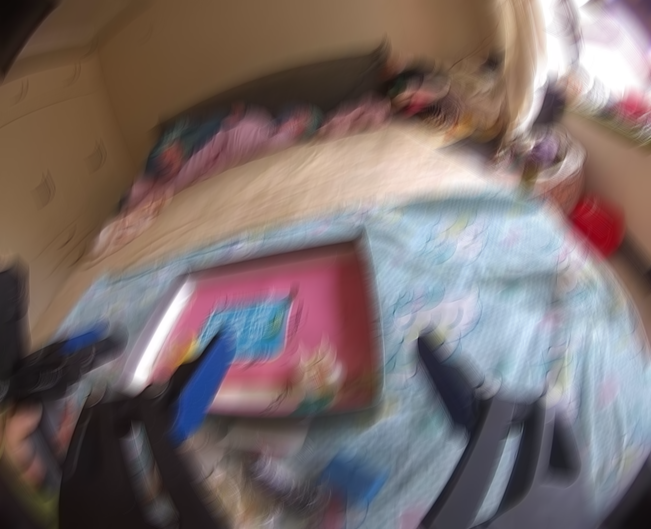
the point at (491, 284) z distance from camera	24 centimetres
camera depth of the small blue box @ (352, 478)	13 centimetres
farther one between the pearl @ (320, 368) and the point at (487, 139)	The point at (487, 139)
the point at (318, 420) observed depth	17 centimetres
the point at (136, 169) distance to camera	211 centimetres
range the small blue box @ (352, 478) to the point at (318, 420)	6 centimetres
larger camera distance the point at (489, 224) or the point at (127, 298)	The point at (127, 298)
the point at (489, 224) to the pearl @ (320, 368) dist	33 centimetres
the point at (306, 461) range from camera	16 centimetres
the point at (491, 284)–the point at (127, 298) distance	65 centimetres
